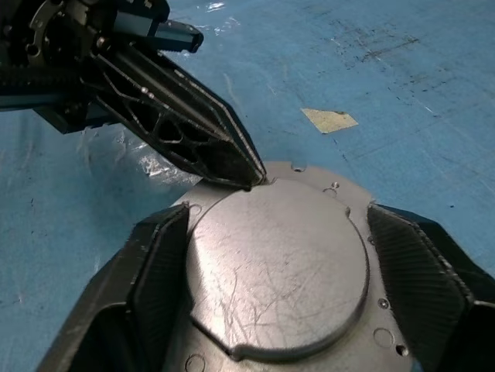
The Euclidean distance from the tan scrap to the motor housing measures 94 millimeters.
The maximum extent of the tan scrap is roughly 29 millimeters.
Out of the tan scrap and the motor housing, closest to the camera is the motor housing.
